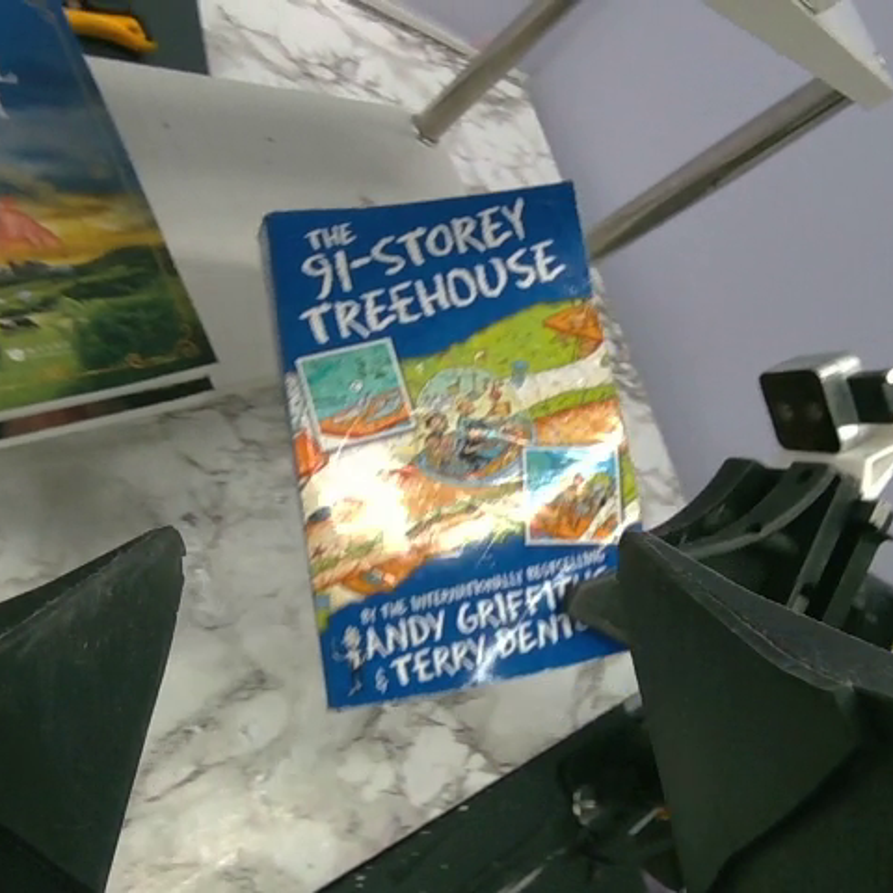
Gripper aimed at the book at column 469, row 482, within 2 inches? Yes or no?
no
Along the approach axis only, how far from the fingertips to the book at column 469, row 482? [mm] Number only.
91
